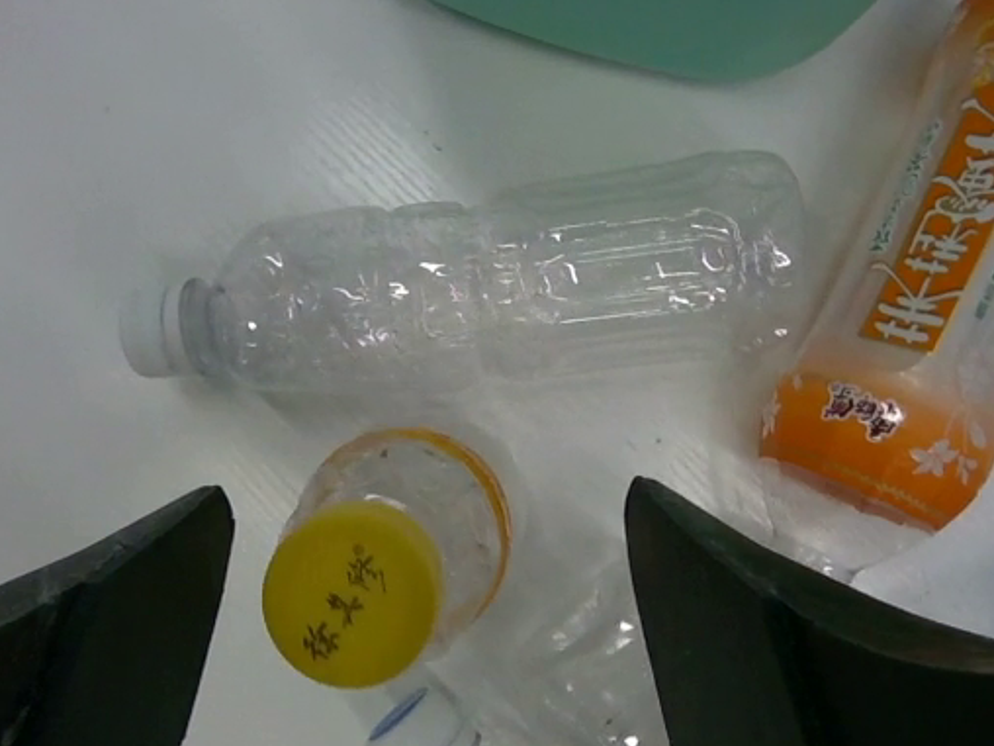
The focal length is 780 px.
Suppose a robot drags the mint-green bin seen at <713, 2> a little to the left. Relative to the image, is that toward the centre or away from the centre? toward the centre
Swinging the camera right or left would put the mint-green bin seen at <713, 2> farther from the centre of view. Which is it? left
